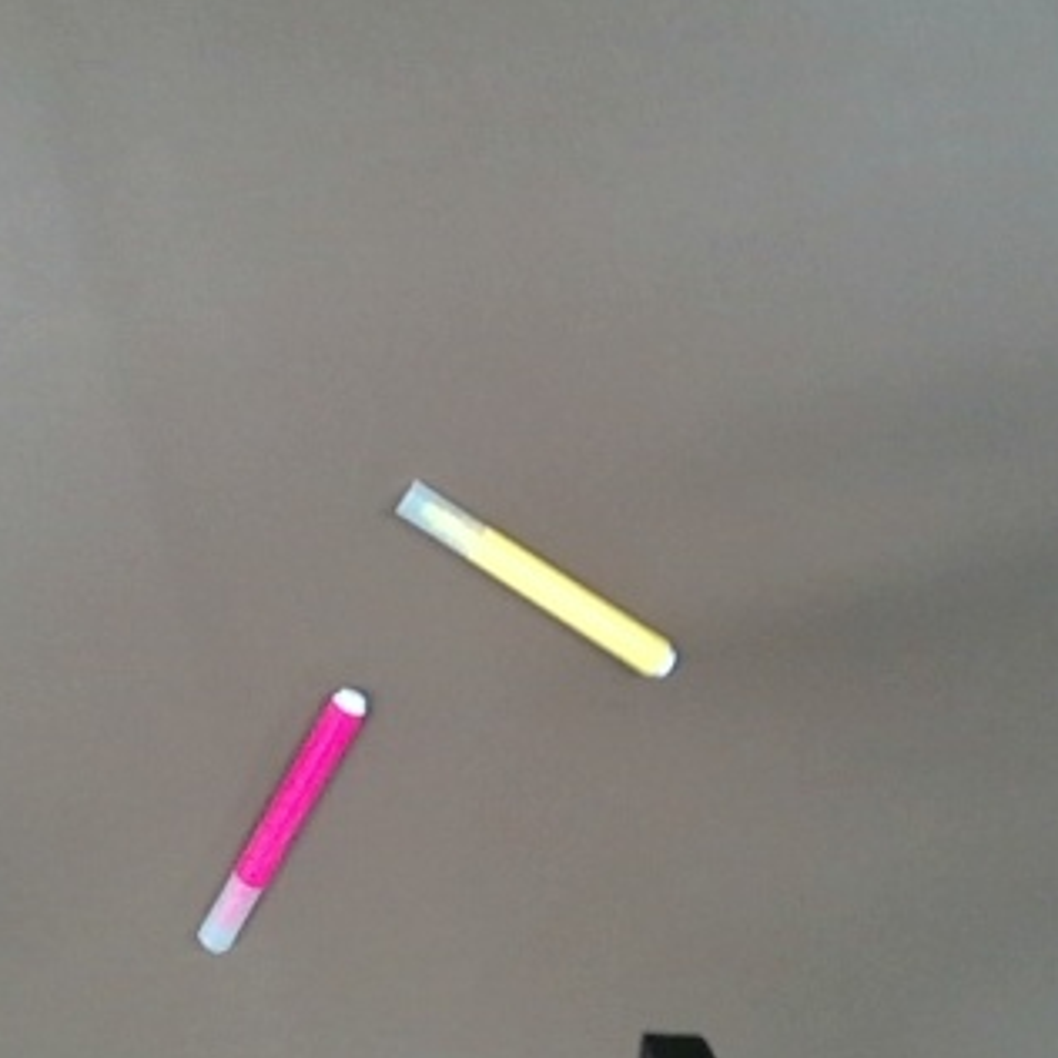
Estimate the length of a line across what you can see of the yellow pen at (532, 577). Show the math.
Physical size ≈ 13.1 cm
Opposite edges: (407, 495), (670, 667)
Apparent size = √((670 − 407)² + (667 − 495)²) = 314 px
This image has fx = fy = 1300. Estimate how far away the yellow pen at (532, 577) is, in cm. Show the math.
Distance from the camera = focal length × physical size / apparent size = 1300 × 13.1 / 314 = 54.2 cm
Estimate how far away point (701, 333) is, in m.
0.52
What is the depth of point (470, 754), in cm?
55.9
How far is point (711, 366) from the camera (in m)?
0.52
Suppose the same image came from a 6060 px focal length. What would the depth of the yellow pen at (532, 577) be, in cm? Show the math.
Distance from the camera = focal length × physical size / apparent size = 6060 × 13.1 / 314 = 252.8 cm
